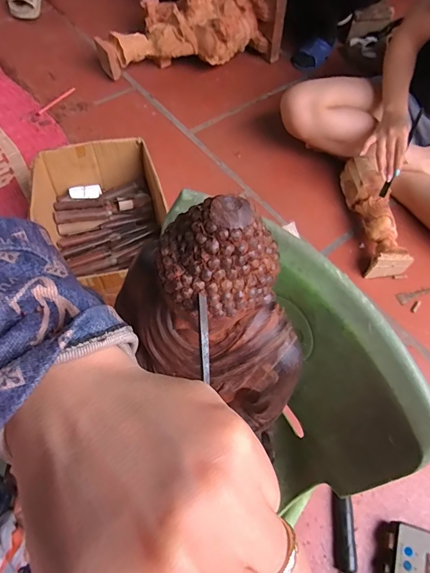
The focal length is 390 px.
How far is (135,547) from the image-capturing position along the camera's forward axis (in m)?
0.088

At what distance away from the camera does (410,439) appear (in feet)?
0.880

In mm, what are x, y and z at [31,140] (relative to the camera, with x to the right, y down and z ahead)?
(-468, -374, 984)

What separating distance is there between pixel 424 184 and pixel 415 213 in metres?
0.066

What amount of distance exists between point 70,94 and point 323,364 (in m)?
1.072

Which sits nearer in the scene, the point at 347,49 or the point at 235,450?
the point at 235,450

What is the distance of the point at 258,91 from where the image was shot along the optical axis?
1168 mm

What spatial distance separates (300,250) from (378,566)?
582mm

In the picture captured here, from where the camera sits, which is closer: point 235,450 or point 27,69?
point 235,450

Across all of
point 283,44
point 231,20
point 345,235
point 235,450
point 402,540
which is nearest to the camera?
point 235,450

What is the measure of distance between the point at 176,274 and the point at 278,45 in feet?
4.185

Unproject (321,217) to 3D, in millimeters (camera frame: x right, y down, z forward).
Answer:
(264, -171, 953)

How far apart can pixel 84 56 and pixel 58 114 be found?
0.240 metres

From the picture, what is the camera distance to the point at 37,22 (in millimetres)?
1215

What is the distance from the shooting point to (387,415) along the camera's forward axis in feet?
0.928

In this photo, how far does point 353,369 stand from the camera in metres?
0.300

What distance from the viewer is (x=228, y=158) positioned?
1039 mm

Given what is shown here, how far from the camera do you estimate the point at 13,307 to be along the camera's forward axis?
139 millimetres

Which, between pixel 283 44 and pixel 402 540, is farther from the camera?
pixel 283 44

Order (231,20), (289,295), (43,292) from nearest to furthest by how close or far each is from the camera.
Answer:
(43,292) → (289,295) → (231,20)

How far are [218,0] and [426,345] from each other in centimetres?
106.5

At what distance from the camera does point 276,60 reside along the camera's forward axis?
1210mm

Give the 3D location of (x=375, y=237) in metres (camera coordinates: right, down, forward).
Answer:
(0.356, -0.109, 0.853)
